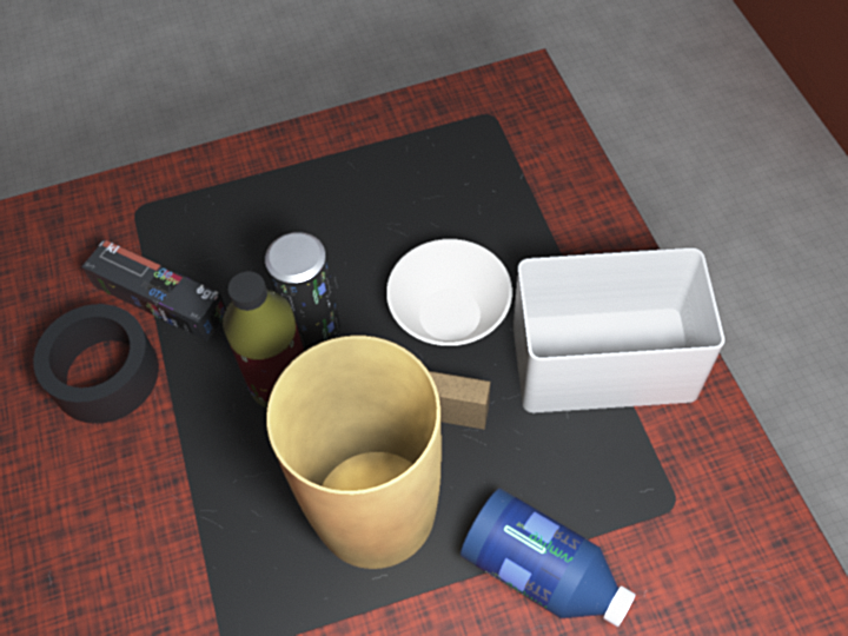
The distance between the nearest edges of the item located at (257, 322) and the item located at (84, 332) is 9 centimetres.
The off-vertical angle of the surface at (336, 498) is 0°.
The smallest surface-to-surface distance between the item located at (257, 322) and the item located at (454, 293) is 9 centimetres.
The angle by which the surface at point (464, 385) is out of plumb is 90°.
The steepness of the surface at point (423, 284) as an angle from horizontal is 58°.
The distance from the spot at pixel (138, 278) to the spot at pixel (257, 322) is 21 centimetres.
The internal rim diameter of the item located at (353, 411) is 12 centimetres.
